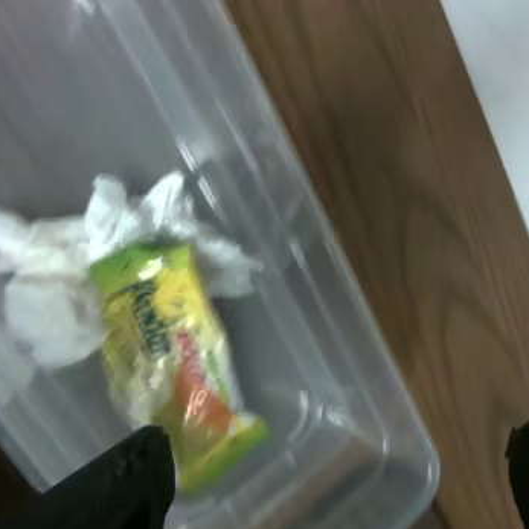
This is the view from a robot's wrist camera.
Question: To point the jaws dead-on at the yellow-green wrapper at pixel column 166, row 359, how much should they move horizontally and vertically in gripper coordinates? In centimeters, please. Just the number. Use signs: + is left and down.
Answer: [8.4, 7.3]

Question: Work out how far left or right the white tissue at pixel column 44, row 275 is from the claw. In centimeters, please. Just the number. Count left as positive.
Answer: 13.1

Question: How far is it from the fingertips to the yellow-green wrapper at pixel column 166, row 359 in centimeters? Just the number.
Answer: 17.3

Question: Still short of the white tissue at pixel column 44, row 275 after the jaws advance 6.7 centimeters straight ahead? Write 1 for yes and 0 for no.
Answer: 1

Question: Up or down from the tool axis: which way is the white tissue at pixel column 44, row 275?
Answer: down

